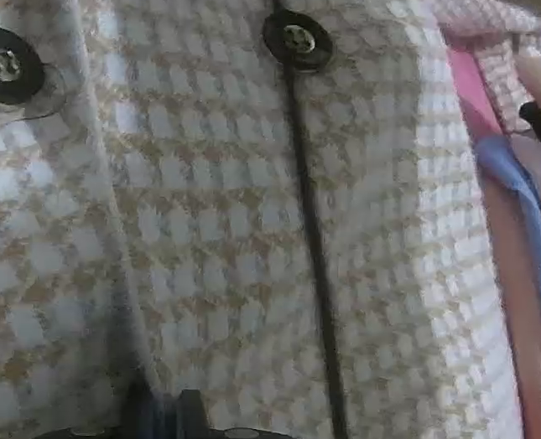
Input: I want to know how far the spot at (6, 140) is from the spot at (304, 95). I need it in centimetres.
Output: 9.5 centimetres
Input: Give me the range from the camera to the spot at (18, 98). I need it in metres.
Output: 0.138 metres
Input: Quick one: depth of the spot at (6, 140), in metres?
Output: 0.135 metres
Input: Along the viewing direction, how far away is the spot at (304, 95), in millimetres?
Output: 195 millimetres
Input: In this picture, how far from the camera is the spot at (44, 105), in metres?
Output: 0.144 metres
